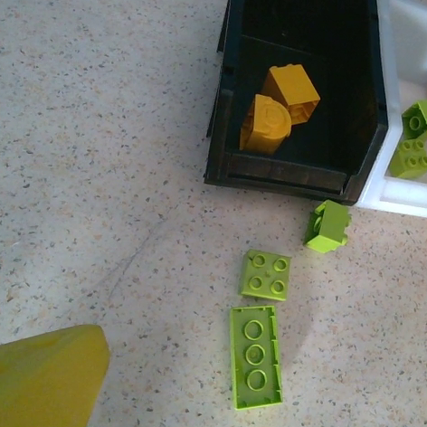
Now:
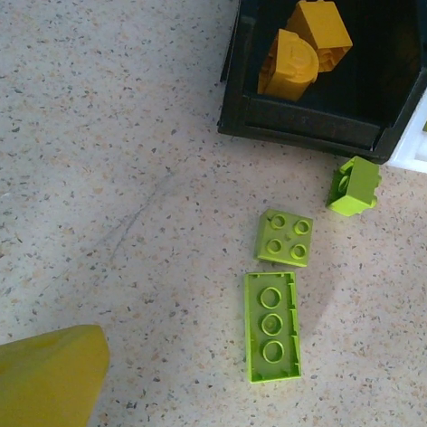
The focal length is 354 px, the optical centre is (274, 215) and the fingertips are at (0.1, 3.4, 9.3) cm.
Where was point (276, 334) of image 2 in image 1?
[259, 363]
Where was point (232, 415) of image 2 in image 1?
out of view
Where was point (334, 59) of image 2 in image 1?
[307, 111]
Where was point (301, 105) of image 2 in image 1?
[277, 158]
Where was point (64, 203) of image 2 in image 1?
[68, 249]
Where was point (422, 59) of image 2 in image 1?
[378, 117]
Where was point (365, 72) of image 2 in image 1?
[335, 123]
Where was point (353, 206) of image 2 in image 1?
[326, 244]
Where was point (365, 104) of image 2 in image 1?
[336, 152]
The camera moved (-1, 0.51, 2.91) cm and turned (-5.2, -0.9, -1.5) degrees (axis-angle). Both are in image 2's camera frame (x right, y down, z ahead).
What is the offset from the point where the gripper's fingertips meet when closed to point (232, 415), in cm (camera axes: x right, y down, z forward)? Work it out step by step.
Same point in image 1: out of view, so can't triangulate
Depth ~ 20.7 cm
Right of the camera = (x - centre x) * depth / focal length = (232 - 274) * 20.7 / 354 = -2.5 cm
Down from the camera = (y - centre y) * depth / focal length = (415 - 215) * 20.7 / 354 = 11.7 cm
From the fingertips = (right, down, depth) - fingertips = (-2.5, 11.7, 20.7) - (0.1, 3.4, 9.3) = (-2.6, 8.3, 11.4) cm
Between the fingers? no
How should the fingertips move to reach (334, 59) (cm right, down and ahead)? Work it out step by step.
Same point in image 1: (307, 111)
Lens distortion: small, but the shift is too small to rely on once the turn is undone
Depth ~ 26.5 cm
Right of the camera ~ 4.6 cm
Down from the camera ~ -11.8 cm
From the fingertips = (right, down, depth) - fingertips = (4.6, -11.8, 26.5) - (0.1, 3.4, 9.3) = (4.5, -15.2, 17.2) cm
Between the fingers? no
